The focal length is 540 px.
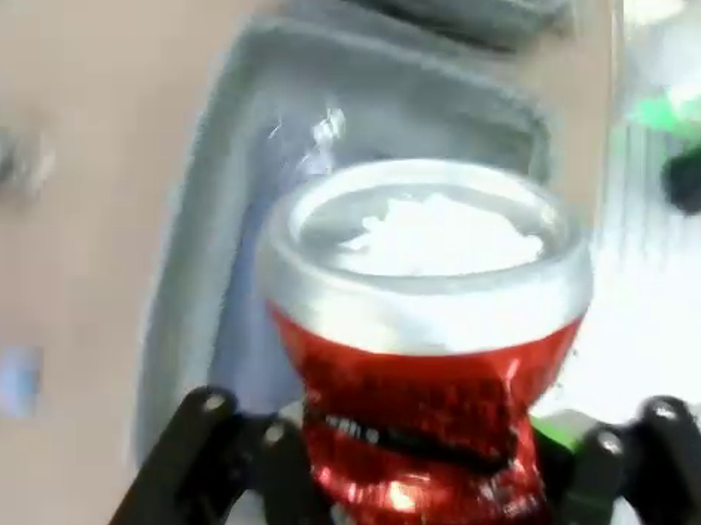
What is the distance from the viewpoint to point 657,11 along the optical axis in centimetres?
54.2

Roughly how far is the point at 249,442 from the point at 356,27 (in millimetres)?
398

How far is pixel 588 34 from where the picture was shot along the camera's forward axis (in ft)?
1.503

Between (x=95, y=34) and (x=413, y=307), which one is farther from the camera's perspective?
(x=95, y=34)

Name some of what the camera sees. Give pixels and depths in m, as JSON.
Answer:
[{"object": "red can", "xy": [427, 319], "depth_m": 0.088}]

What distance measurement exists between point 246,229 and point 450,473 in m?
0.324

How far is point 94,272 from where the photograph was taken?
15.38 inches

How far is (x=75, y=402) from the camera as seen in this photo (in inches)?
14.69

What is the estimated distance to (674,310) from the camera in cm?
56.3

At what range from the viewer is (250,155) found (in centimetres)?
39.5

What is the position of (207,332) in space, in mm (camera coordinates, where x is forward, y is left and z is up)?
(371, 101, -50)

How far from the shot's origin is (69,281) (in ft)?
1.273

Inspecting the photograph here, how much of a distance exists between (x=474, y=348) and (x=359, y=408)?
25 mm

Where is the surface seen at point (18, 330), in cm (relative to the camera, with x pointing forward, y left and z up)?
(37.8, 26.9, -5.8)

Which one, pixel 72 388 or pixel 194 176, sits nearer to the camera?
pixel 194 176

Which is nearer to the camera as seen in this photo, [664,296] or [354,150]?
[354,150]

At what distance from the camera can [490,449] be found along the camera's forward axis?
0.094m

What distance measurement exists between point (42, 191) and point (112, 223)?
0.074m
